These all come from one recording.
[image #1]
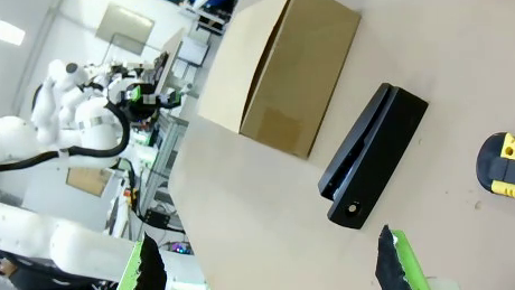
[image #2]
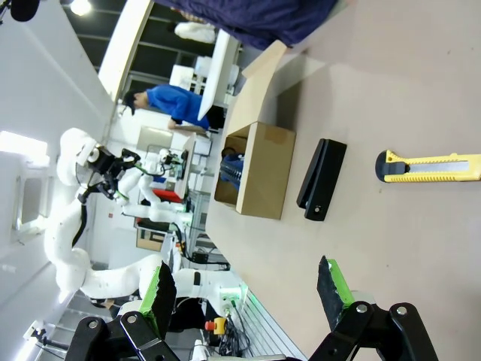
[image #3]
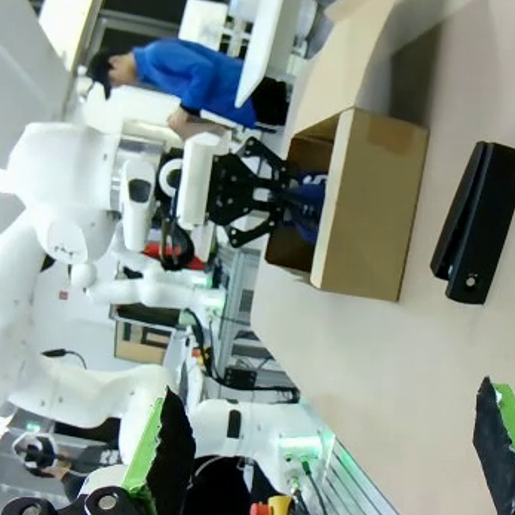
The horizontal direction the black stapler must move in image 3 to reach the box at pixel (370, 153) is left.
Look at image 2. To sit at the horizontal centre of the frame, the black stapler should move left.
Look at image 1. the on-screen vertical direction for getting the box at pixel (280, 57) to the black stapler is down
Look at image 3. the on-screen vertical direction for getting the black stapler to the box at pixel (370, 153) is up
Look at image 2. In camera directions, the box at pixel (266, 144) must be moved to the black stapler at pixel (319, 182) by 3 inches to the right, 3 inches down and 5 inches back.
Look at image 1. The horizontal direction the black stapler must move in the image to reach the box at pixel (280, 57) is left.
